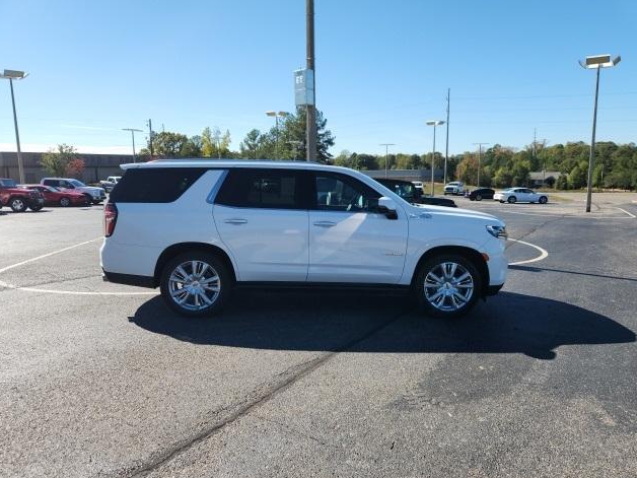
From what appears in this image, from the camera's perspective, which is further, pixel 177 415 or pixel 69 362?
pixel 69 362

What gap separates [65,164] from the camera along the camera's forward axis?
66994 millimetres

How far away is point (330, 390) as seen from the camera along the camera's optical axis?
12.7 ft

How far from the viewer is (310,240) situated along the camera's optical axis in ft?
18.1

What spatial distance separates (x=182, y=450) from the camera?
2990mm

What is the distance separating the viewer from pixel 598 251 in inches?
466

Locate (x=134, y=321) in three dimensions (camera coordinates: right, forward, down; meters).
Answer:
(-2.14, 5.66, 0.95)

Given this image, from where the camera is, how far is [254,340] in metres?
4.98

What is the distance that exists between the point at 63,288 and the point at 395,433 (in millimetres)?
5928

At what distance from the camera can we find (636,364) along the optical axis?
14.5 ft

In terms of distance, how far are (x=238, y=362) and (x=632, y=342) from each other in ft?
13.2

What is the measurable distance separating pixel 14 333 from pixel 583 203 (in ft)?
161

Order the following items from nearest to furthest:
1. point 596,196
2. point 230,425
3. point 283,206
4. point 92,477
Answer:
1. point 92,477
2. point 230,425
3. point 283,206
4. point 596,196

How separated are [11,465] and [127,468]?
2.21ft

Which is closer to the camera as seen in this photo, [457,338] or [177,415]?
[177,415]

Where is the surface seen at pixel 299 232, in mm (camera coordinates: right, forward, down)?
(-212, 5509, -69)

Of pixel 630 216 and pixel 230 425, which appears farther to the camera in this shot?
pixel 630 216

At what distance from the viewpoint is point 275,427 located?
327 cm

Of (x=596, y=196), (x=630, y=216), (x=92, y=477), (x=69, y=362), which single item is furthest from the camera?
(x=596, y=196)

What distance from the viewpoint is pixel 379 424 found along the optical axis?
3338 mm

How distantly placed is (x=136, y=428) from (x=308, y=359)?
1.68 meters

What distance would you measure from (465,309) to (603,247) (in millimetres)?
8961

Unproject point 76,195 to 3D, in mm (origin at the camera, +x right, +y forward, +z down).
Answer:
(-15009, 30261, -2706)
